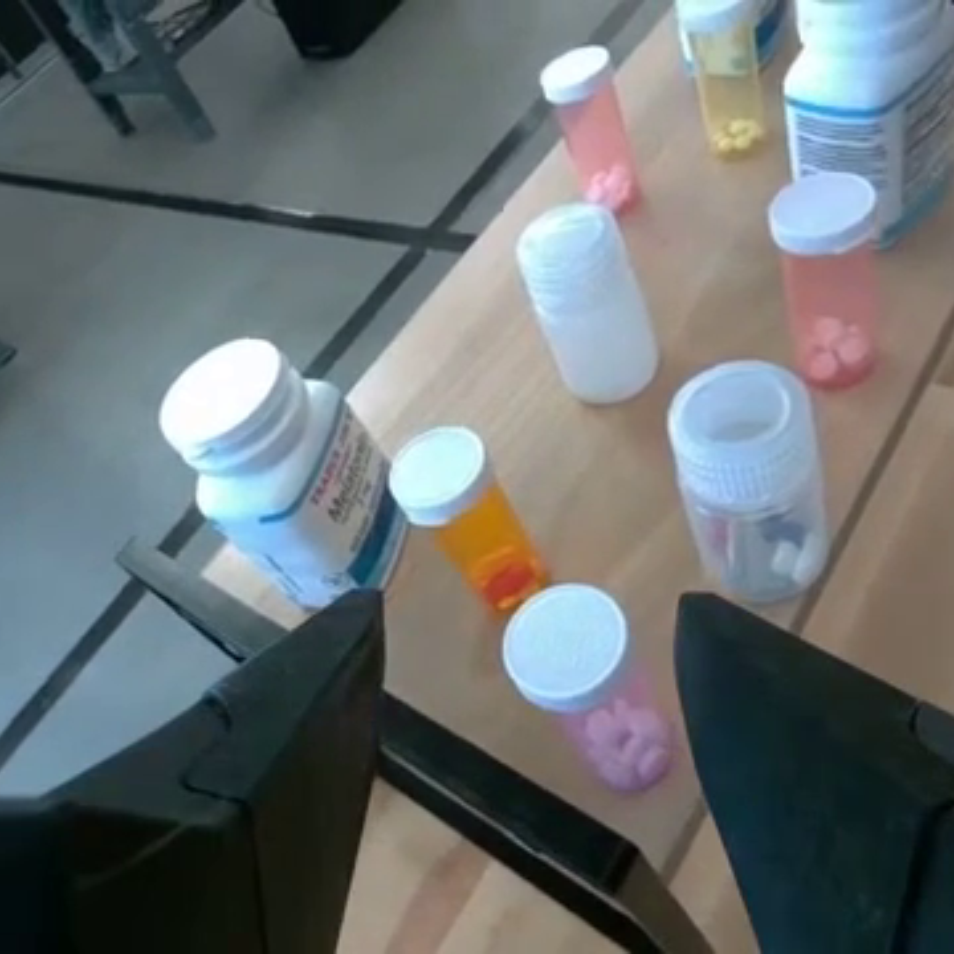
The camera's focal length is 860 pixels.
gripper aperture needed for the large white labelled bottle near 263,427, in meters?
About 0.052 m
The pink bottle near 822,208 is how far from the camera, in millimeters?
About 229 mm
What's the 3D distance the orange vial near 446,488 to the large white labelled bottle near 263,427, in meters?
About 0.055 m
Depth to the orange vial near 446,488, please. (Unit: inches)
About 8.4 in
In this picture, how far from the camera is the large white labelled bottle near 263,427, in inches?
About 9.0 in
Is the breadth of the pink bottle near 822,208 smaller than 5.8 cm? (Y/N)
Y
